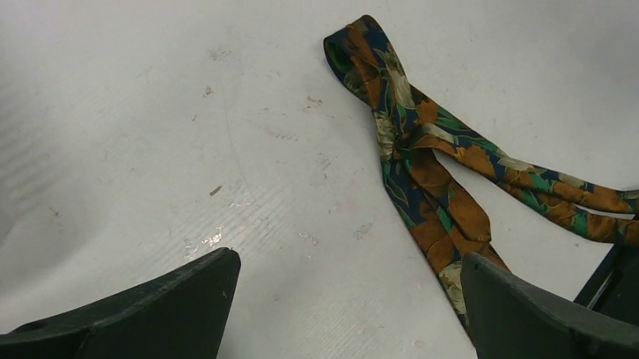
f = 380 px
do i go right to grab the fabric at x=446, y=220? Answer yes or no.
Yes.

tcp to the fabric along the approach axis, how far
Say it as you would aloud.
One hundred sixty-one millimetres.

